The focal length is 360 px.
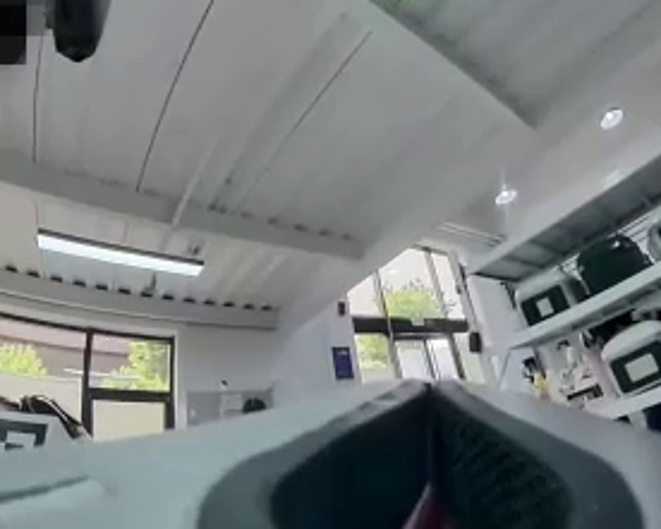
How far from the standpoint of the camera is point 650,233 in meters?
1.14

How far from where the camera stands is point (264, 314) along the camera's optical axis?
16.008 ft

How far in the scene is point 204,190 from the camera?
2.71m

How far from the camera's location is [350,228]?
134.26 inches

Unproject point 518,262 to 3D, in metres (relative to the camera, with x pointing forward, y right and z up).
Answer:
(1.820, 1.029, -0.011)

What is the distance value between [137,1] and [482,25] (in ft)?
5.86

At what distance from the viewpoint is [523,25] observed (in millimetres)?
1562

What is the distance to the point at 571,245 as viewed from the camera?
5.746 feet

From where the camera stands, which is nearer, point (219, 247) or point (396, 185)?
point (396, 185)

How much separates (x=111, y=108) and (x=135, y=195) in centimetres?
74.4

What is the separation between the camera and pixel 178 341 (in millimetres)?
4279

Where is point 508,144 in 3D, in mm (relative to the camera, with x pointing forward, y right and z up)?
(2216, 1234, 833)

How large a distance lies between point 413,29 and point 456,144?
45.84 inches

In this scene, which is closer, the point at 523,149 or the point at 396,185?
the point at 523,149

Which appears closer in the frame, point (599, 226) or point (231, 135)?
point (599, 226)

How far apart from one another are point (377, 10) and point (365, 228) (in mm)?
2207

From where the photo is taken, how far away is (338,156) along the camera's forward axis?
251.0cm

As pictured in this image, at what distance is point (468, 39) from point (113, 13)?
1874 millimetres

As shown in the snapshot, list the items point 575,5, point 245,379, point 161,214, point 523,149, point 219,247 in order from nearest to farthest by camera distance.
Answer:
1. point 575,5
2. point 523,149
3. point 161,214
4. point 219,247
5. point 245,379

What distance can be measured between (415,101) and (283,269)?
241.8 cm

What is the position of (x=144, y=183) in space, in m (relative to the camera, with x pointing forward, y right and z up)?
(2.559, -1.356, 0.542)

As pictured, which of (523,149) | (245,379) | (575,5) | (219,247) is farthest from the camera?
(245,379)

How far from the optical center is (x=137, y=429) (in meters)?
3.97
